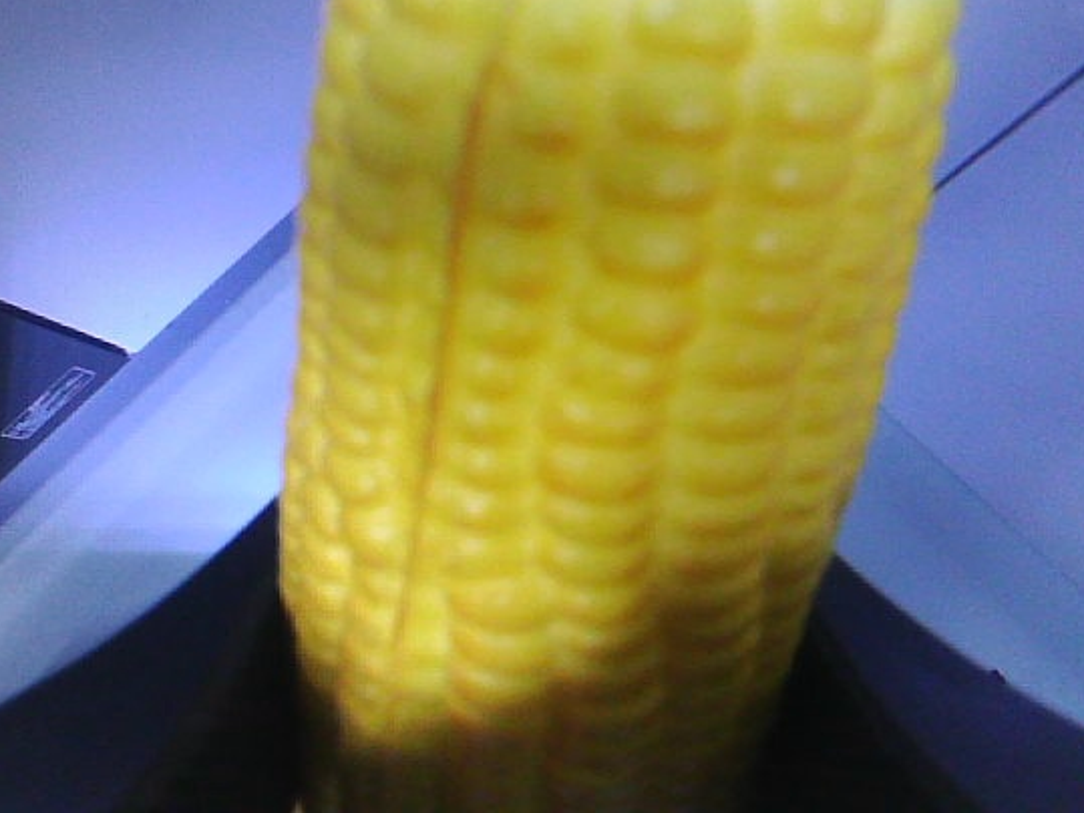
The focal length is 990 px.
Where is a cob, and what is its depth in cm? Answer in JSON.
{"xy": [636, 83], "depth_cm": 6.3}
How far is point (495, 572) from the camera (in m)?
0.074
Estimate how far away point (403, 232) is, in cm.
6.9
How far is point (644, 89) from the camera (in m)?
0.063
